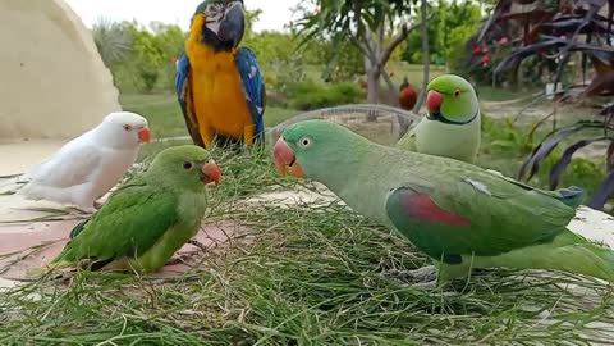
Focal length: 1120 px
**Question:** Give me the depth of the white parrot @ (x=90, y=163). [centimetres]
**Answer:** Approximately 126.9 centimetres

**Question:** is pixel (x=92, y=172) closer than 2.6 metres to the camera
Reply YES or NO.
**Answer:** YES

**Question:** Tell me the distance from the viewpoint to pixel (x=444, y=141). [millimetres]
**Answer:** Approximately 1184 millimetres

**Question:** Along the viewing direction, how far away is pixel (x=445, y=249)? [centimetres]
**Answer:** Approximately 98.5 centimetres

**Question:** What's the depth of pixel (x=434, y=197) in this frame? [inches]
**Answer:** Approximately 38.3 inches

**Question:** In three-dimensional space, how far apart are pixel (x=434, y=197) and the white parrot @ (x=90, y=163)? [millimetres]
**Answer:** Approximately 463 millimetres

